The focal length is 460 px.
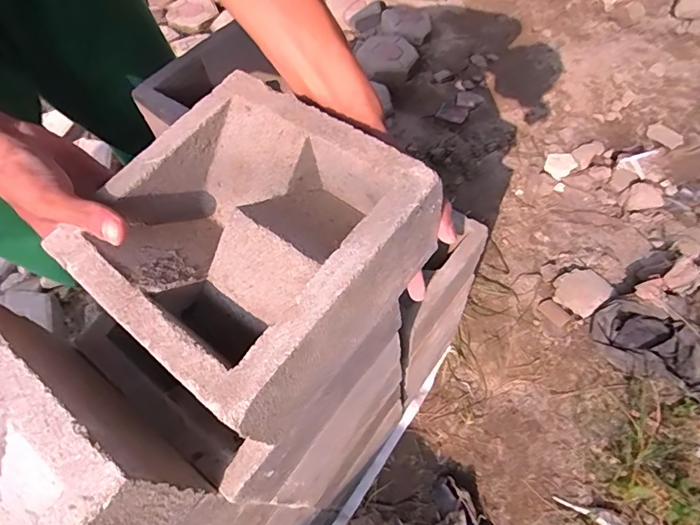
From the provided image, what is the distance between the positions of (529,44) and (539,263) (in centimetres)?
103.4

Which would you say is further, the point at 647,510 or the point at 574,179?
the point at 574,179

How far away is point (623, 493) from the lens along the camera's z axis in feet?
2.600

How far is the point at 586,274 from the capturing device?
1.047 meters

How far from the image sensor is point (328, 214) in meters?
0.354

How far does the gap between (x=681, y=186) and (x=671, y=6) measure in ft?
2.730

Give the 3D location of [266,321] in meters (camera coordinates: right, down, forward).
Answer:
(-0.056, 0.040, 0.310)

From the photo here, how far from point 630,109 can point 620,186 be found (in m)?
0.381

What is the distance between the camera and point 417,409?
3.022ft

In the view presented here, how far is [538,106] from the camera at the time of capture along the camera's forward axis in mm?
1499

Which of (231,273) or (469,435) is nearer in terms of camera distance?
(231,273)

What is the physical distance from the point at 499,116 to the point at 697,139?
1.875 ft

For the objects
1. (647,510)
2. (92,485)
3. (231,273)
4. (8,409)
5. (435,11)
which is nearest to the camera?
(92,485)

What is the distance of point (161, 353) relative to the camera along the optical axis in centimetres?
26.9

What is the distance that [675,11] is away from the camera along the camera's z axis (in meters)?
1.631

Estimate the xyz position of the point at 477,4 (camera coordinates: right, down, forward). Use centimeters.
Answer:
(52.0, -105.1, 186.5)

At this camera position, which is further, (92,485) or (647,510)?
(647,510)

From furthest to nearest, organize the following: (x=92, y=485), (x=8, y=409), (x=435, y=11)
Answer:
(x=435, y=11) → (x=8, y=409) → (x=92, y=485)

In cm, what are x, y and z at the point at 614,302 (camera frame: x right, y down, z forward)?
(56.2, 8.6, 97.4)

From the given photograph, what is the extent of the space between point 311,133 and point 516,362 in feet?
2.571

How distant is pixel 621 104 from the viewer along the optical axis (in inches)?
57.28

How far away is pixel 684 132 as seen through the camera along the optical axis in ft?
4.507

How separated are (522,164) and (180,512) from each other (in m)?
1.292
